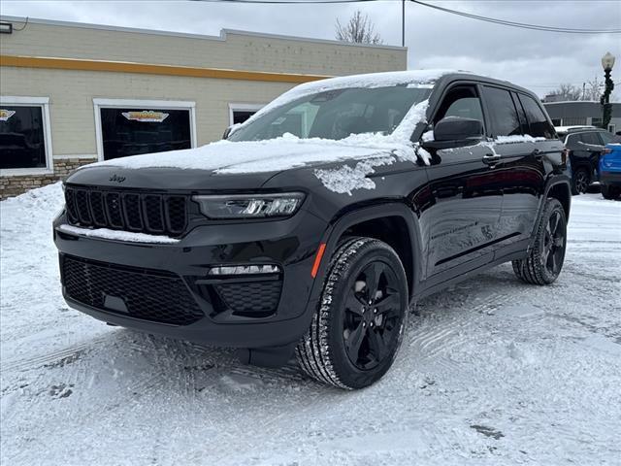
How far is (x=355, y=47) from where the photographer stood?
17203 mm

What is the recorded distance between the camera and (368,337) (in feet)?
10.3

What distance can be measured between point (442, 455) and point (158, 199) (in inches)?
69.8

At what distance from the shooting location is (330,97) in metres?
4.36

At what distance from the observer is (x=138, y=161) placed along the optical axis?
3188mm

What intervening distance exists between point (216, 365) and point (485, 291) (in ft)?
9.22

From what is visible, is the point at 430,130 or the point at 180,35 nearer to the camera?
the point at 430,130

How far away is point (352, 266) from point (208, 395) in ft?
3.58

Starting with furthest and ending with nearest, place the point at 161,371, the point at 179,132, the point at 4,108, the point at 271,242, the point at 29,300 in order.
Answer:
the point at 179,132 → the point at 4,108 → the point at 29,300 → the point at 161,371 → the point at 271,242

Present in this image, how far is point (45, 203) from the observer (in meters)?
11.0

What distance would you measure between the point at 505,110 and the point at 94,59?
36.3 ft

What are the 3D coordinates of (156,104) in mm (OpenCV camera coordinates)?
(-3808, -3183, 13984)

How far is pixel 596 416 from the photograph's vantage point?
2.83 m

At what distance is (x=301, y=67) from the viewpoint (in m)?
16.3

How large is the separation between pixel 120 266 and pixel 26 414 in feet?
3.21

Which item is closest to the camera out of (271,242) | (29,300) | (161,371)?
(271,242)

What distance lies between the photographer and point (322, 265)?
9.05ft

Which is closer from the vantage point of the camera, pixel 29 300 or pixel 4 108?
pixel 29 300

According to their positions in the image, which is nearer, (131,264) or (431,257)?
(131,264)

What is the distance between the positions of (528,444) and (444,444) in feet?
1.25

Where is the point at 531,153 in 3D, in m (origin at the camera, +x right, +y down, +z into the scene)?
(1.93, -0.69, 4.93)

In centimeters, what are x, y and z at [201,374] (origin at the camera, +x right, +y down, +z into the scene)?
(-65, 85, 339)

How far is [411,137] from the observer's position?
11.8 ft
